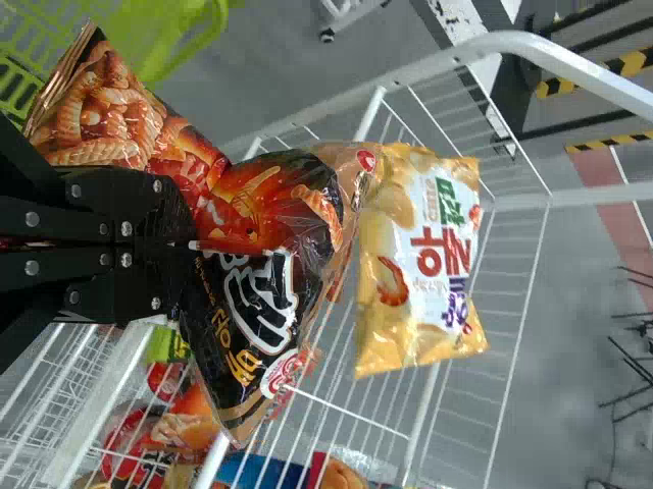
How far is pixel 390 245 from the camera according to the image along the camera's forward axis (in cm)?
38.3

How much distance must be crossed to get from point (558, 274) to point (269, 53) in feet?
9.555

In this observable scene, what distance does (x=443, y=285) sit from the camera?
0.394 m

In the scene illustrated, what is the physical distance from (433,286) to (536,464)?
3.209 m

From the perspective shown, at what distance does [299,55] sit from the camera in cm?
175.8

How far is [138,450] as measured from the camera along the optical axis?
54.0 cm

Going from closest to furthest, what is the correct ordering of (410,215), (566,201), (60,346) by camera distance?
(410,215)
(566,201)
(60,346)

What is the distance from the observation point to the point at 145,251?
0.465 feet

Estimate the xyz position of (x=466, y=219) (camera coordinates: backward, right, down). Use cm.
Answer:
(-43.2, 14.6, -2.4)

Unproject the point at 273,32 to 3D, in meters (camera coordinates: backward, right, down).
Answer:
(-1.691, -0.241, -0.893)

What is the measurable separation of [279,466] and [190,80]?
138.6 centimetres

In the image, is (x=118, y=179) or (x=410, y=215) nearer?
(x=118, y=179)

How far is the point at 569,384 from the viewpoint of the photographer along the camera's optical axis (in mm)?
3243

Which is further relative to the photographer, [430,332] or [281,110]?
[281,110]

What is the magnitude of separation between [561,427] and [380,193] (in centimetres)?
354.8

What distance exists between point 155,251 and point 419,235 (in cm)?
28.6

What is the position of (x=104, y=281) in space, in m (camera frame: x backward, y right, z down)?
(-0.125, -0.071, 0.012)

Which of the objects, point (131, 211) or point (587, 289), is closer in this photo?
point (131, 211)

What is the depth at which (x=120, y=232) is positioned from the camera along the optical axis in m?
0.129

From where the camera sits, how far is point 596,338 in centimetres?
360.3

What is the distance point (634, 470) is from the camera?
3.747 m

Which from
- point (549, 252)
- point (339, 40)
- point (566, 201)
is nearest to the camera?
point (566, 201)

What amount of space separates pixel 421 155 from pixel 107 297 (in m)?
0.364
